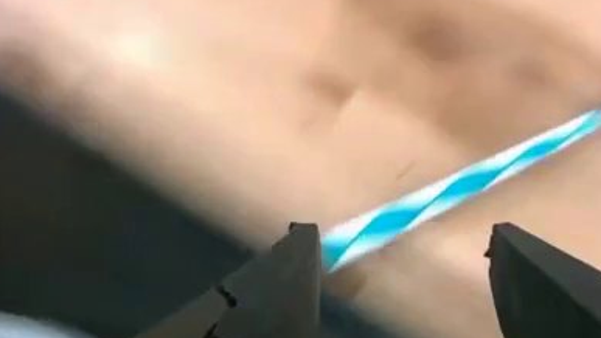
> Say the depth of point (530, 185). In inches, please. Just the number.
7.5
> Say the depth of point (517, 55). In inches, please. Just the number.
7.5
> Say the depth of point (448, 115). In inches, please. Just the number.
7.9
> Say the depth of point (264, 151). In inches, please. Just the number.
9.1
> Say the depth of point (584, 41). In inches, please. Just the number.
7.1
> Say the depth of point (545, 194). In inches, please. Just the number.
7.4
